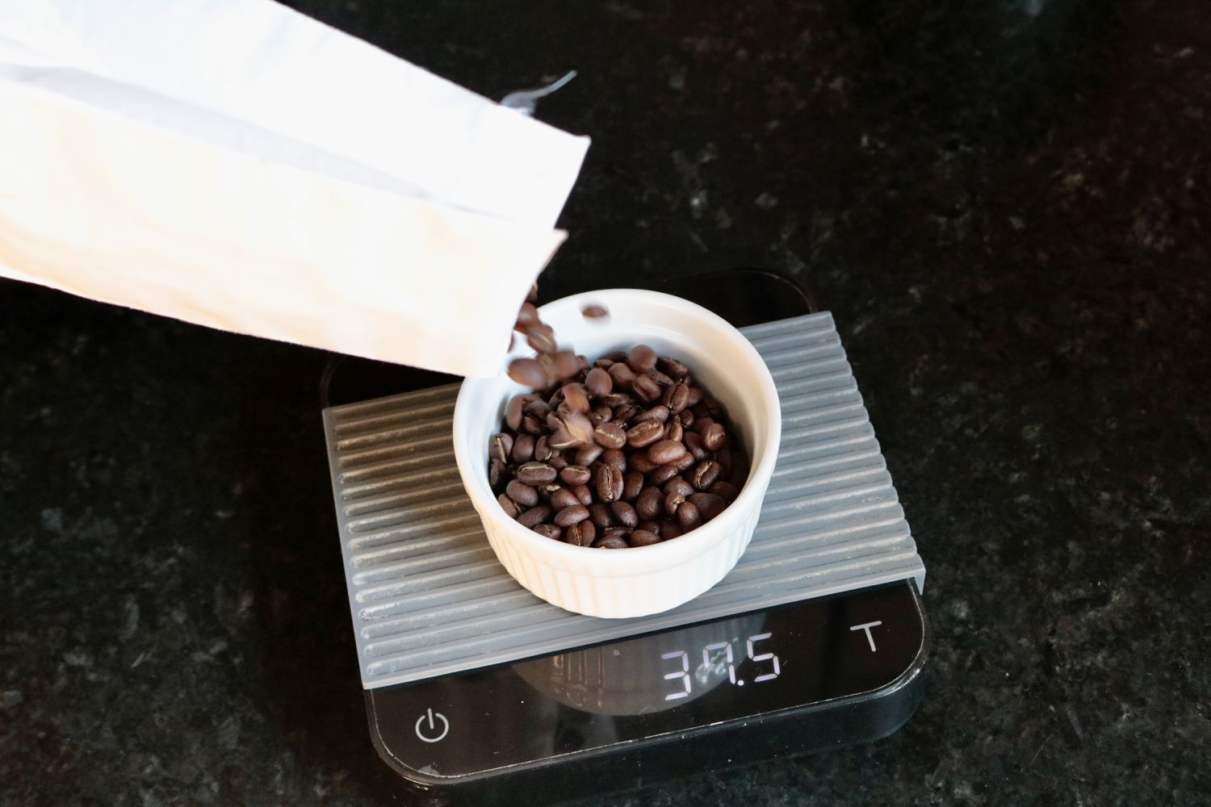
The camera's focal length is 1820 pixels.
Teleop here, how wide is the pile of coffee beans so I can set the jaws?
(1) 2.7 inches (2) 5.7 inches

(1)

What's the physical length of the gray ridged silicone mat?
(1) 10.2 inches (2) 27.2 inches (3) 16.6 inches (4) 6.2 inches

(4)

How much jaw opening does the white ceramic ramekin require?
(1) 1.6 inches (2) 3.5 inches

(2)

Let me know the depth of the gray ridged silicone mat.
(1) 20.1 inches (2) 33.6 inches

(1)

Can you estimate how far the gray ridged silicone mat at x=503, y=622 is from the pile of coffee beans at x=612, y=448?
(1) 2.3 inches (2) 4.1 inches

(1)

